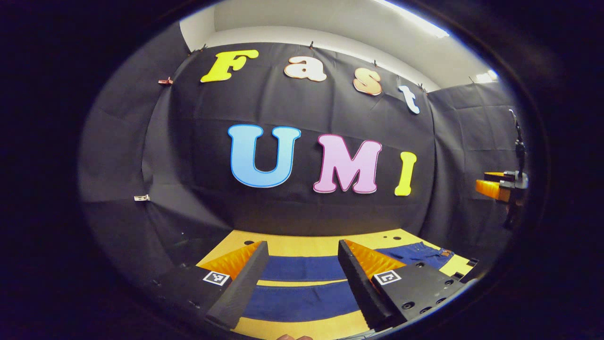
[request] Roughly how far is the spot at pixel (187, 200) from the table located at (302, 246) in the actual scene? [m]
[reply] Around 0.660 meters.
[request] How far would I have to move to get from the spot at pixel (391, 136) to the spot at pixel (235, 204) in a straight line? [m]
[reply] Around 0.956 meters.
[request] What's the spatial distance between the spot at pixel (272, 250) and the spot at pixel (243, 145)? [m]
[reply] Around 0.575 meters.
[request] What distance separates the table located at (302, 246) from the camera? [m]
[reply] Around 0.675 meters.
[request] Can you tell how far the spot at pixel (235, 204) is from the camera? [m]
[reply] Around 0.698 meters.
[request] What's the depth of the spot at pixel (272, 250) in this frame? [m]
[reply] Around 0.611 meters.
